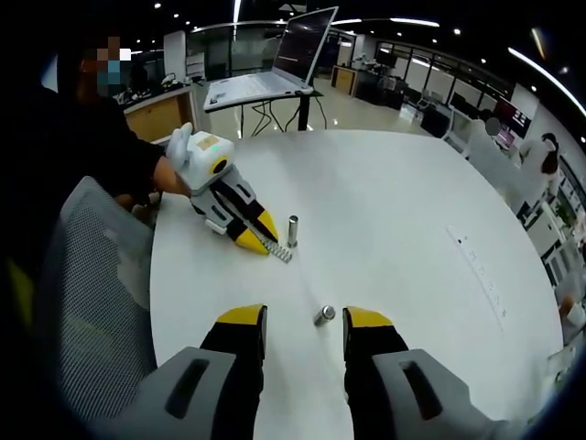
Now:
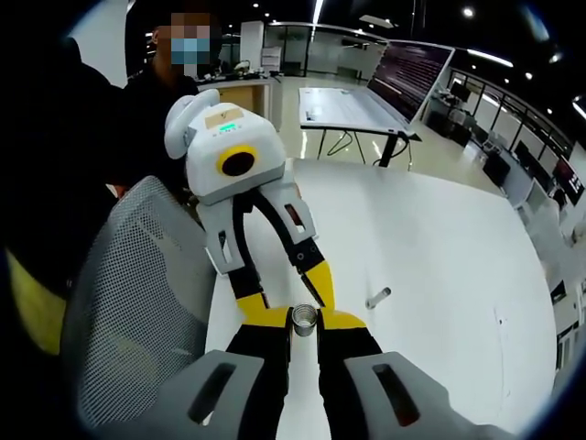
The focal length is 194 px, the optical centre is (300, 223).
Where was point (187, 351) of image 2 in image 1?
[135, 332]
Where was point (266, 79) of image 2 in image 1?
[189, 86]
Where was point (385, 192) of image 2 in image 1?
[298, 149]
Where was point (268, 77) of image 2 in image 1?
[191, 83]
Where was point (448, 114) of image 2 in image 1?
[377, 82]
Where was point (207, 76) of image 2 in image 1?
[134, 97]
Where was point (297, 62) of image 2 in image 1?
[221, 64]
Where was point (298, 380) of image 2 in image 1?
hidden
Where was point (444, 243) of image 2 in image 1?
[367, 179]
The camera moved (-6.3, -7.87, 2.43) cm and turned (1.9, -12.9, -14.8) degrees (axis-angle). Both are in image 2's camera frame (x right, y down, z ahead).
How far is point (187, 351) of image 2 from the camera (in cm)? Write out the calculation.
Match in image 1: (135, 332)
Lens distortion: too large to triangulate
Depth ≈ 19.5 cm
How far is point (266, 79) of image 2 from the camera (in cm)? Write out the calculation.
Match in image 1: (189, 86)
Lens distortion: too large to triangulate
Depth ≈ 151.8 cm
